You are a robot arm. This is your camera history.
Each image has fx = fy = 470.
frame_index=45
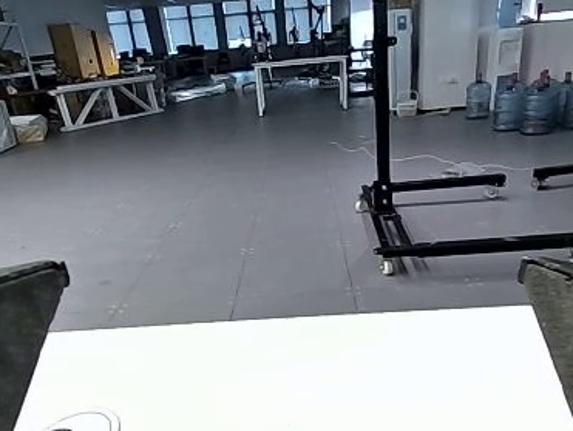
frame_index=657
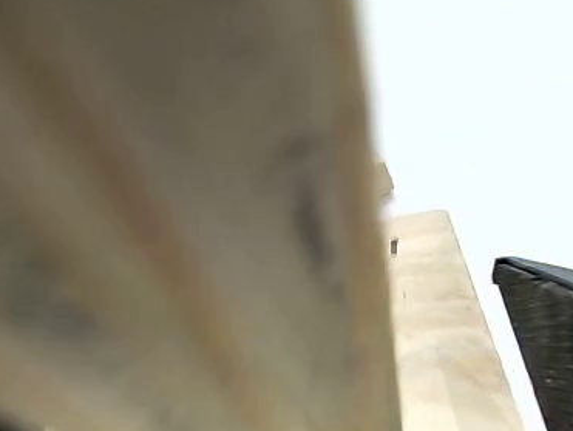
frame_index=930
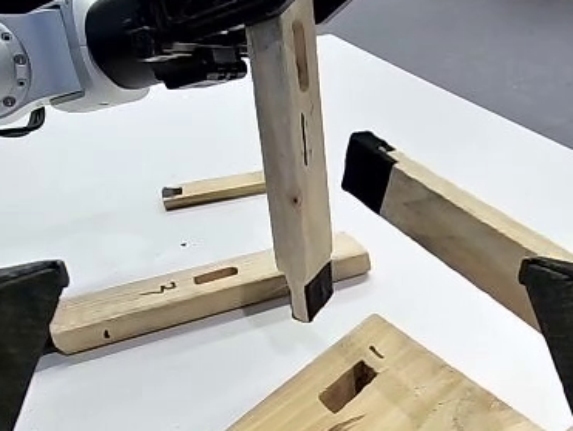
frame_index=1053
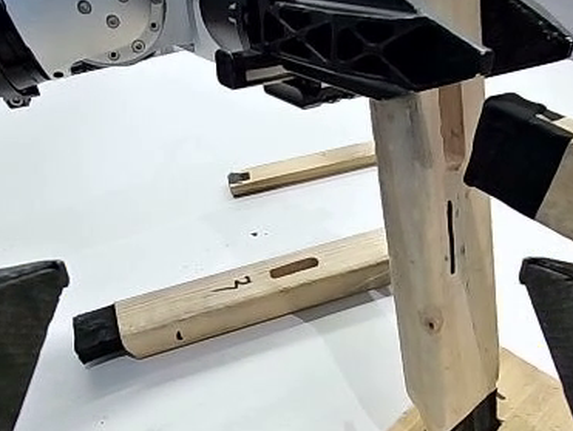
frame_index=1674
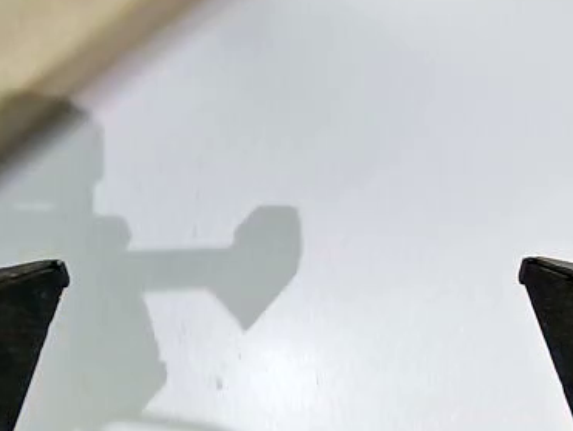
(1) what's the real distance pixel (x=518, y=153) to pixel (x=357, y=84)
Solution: 75 millimetres.
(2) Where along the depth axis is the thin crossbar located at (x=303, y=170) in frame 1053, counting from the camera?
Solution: 396 millimetres.
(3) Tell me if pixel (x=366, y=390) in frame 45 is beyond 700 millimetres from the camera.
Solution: No.
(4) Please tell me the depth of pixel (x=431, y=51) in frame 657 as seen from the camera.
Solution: 397 millimetres.
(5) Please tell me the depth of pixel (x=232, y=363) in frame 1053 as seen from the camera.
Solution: 257 millimetres.
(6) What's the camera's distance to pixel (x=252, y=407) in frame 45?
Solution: 314 millimetres.
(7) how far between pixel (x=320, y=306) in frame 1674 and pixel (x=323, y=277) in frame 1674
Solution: 11 millimetres.
